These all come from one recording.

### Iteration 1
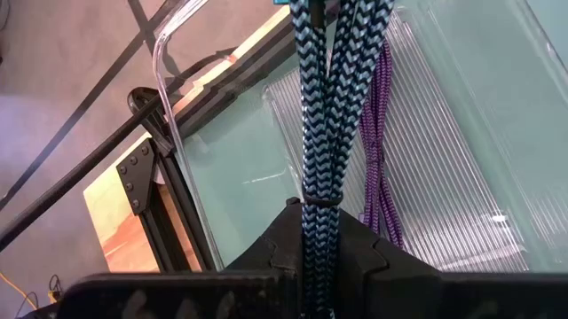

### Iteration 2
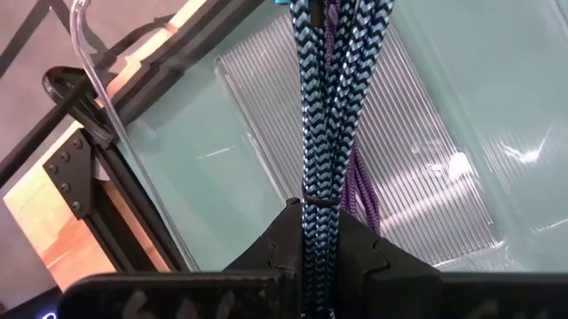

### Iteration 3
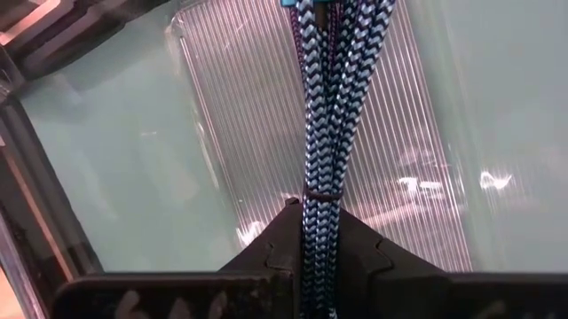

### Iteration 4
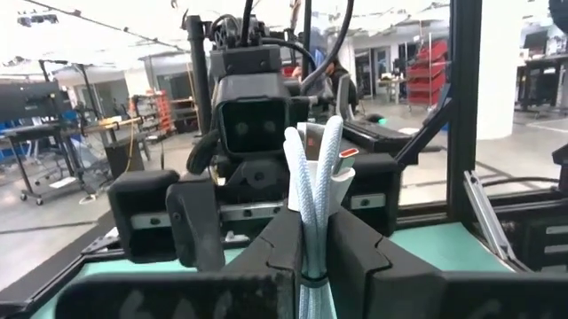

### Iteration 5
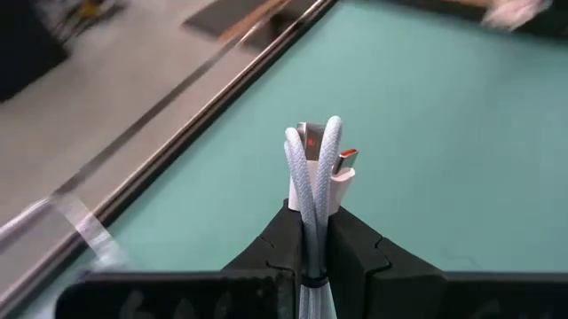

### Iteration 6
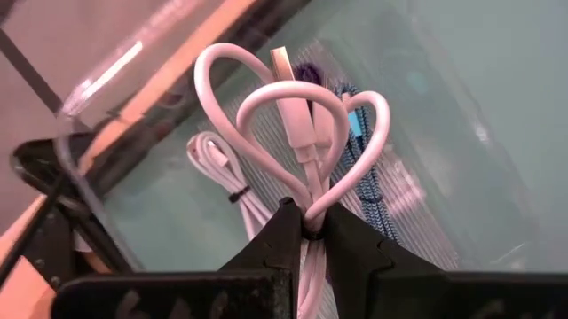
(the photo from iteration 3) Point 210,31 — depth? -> 16.2 cm
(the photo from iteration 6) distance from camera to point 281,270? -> 5.7 cm
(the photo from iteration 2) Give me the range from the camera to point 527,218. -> 18.3 cm
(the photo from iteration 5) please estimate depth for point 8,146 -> 170.2 cm
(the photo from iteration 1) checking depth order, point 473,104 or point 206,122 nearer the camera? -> point 473,104
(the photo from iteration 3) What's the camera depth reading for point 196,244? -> 18.5 cm
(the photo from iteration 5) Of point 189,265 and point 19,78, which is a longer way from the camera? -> point 19,78
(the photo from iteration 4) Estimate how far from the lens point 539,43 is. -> 416.6 cm
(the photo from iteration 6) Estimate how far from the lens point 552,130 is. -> 18.8 cm
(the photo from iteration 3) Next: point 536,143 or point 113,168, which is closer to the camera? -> point 536,143
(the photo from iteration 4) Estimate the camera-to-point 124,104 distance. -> 475.8 cm
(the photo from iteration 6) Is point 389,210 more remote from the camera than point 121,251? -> nope
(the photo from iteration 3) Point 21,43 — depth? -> 17.4 cm
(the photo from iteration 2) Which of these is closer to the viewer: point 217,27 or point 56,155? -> point 217,27
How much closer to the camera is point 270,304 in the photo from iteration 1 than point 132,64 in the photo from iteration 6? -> 19.3 cm
